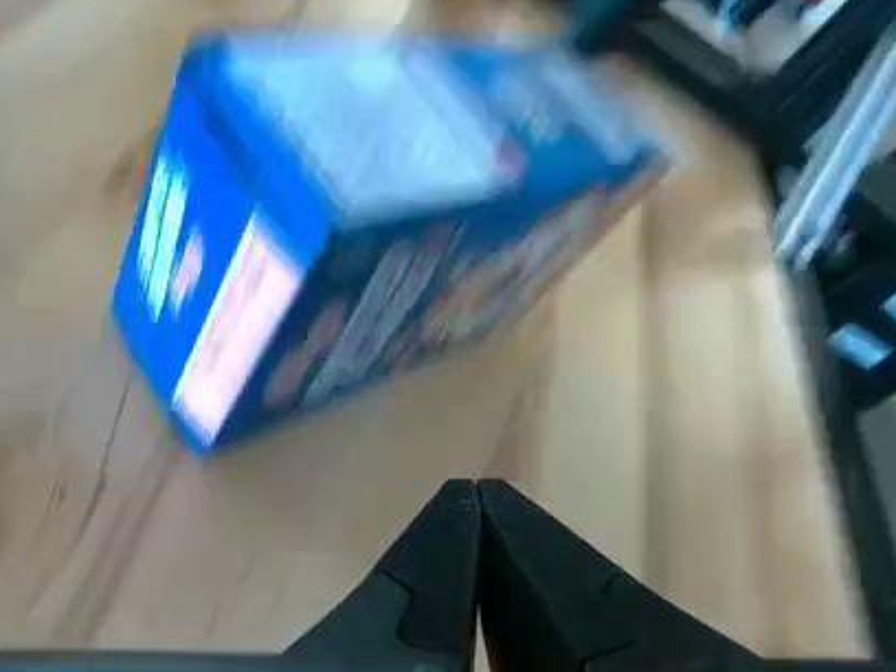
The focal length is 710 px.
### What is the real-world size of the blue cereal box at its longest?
Roughly 5.0 inches.

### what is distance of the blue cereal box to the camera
Roughly 4.7 inches.

